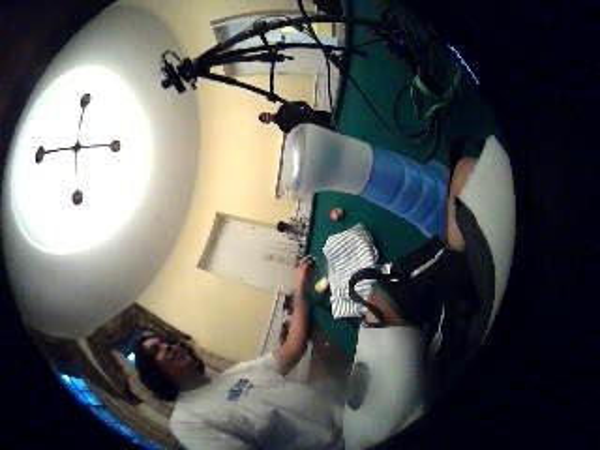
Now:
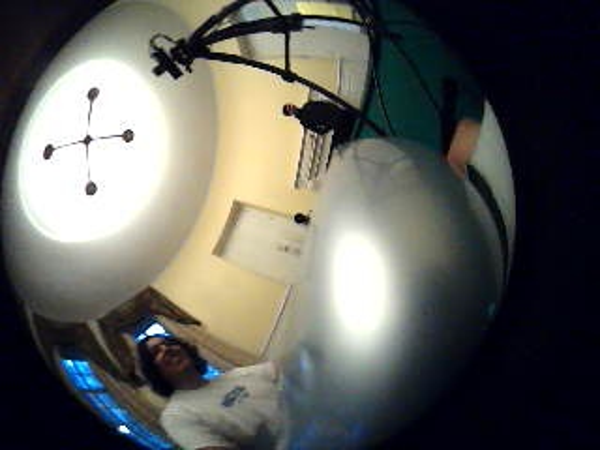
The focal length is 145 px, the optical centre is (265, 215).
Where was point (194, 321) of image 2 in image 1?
[183, 335]
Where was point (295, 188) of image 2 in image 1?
[276, 198]
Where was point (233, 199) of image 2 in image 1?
[216, 212]
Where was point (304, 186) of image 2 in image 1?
[285, 196]
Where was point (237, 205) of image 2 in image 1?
[219, 217]
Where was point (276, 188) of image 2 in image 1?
[258, 199]
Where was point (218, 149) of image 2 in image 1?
[201, 162]
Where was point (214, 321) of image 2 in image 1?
[203, 335]
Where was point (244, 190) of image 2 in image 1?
[226, 202]
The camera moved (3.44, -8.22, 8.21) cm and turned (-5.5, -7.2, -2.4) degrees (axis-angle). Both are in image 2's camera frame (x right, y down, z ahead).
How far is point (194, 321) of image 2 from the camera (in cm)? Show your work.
Match in image 1: (183, 335)
Lens distortion: too large to triangulate
Depth by eye ≈ 205.5 cm
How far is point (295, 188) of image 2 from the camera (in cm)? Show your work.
Match in image 1: (276, 198)
Lens distortion: small
Corrected for the turn = (276, 198) rotated by (5.5, 7.2, 2.4) degrees = (296, 184)
Disparity in y = 184 - 188 = -4 px, too small to triangulate
Depth by eye ≈ 325.2 cm
